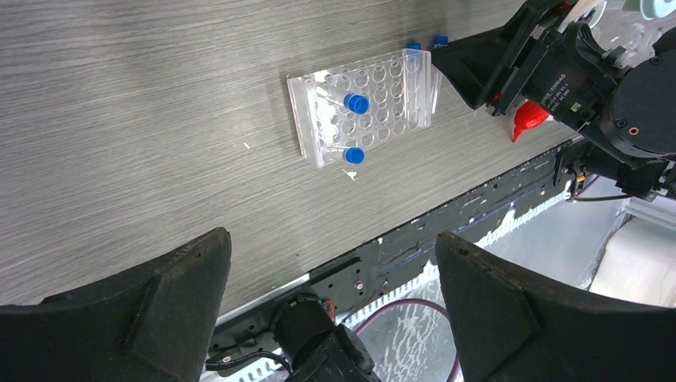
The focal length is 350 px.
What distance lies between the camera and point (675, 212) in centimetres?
83.7

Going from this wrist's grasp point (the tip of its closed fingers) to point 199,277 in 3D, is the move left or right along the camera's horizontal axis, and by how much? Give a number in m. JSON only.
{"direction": "left", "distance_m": 0.043}

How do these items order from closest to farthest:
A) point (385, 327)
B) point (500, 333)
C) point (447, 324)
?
1. point (500, 333)
2. point (385, 327)
3. point (447, 324)

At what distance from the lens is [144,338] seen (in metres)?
0.082

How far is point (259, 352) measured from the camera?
39.9 cm

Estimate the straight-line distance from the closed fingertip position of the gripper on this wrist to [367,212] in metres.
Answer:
0.265

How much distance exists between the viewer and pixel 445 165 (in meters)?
0.451

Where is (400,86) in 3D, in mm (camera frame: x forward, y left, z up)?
(339, -62, 105)

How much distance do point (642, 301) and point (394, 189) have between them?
2.999 feet

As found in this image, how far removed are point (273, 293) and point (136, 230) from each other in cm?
16.2

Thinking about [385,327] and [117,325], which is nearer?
[117,325]

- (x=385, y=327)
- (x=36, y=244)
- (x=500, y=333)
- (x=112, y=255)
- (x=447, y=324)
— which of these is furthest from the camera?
(x=447, y=324)

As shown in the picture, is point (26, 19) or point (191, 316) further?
point (26, 19)

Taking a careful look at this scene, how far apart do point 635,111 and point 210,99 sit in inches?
11.61

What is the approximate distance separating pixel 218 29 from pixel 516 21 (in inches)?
8.94

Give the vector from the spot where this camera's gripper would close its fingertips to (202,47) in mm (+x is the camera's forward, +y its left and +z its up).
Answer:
(104, 97, 126)

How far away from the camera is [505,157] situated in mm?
515

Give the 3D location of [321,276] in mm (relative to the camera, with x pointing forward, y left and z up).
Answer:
(411, 19, -99)

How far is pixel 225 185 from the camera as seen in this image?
1.005ft

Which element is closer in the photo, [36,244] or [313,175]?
[36,244]

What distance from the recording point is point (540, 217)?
0.652 m

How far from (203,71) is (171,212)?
12.0 centimetres

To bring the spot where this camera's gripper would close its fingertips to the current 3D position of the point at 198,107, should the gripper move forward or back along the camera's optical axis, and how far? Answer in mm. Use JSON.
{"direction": "forward", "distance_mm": 119}

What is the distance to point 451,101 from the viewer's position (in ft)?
1.340

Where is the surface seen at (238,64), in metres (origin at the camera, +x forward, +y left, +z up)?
(0.271, 0.078, 0.102)

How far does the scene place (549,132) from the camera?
551 millimetres

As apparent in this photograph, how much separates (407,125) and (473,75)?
0.076m
